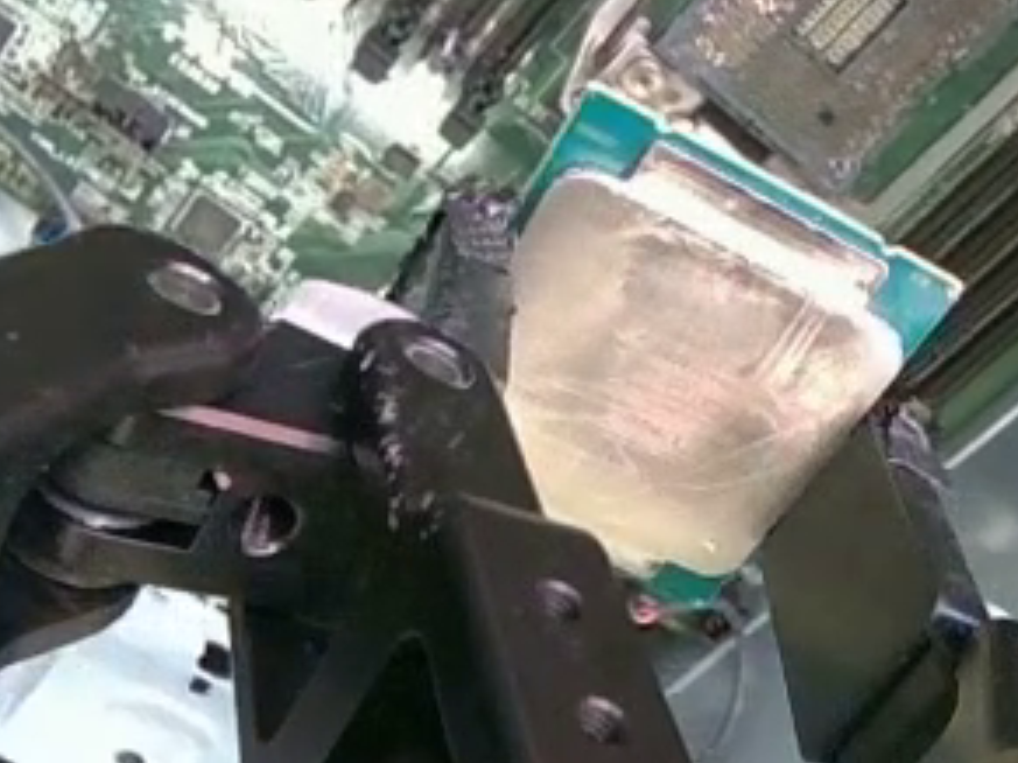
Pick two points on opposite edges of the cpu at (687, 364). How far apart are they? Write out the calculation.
Physical size ~ 4.0 cm
Edges: (511, 261), (828, 447)
Apparent size = sqrt((828 - 511)**2 + (447 - 261)**2) = 368 px
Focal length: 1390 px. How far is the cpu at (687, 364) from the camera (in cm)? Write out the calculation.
Depth = focal length * physical size / apparent size = 1390 * 4.0 / 368 = 15.1 cm
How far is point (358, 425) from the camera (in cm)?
10.7
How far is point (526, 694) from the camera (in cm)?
7.8
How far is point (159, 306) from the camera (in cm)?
10.0
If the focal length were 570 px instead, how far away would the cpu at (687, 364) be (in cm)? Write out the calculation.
Depth = focal length * physical size / apparent size = 570 * 4.0 / 368 = 6.2 cm
